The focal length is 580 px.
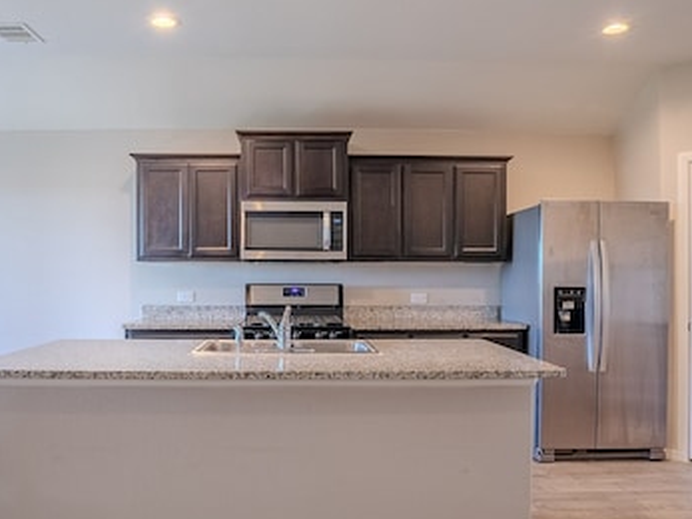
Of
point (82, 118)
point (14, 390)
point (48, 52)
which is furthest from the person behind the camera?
point (82, 118)

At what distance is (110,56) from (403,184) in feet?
7.57

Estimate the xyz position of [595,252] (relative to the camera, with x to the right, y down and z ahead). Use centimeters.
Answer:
(166, -3, 419)

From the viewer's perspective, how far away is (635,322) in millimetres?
4224

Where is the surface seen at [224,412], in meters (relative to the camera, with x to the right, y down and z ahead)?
(-0.49, 0.60, 2.24)

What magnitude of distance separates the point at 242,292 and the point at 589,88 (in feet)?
10.0

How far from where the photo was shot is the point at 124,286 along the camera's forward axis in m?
4.64

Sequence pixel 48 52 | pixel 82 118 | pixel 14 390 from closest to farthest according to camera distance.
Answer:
pixel 14 390, pixel 48 52, pixel 82 118

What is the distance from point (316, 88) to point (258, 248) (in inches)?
49.4

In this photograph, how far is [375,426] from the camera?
2303 mm

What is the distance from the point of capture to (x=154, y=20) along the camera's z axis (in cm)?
338

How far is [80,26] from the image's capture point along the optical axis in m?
3.41

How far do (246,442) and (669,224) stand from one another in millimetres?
3465

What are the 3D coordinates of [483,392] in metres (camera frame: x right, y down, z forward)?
(0.53, 0.53, 2.35)

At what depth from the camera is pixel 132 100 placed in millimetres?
4399

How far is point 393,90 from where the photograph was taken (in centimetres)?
449

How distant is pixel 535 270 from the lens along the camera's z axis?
4.30 m

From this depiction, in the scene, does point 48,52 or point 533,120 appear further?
point 533,120

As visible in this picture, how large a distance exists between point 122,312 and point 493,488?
336cm

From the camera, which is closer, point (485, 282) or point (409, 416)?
point (409, 416)

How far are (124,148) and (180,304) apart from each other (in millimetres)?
1356

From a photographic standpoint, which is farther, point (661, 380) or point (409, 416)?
point (661, 380)

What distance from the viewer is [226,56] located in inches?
158
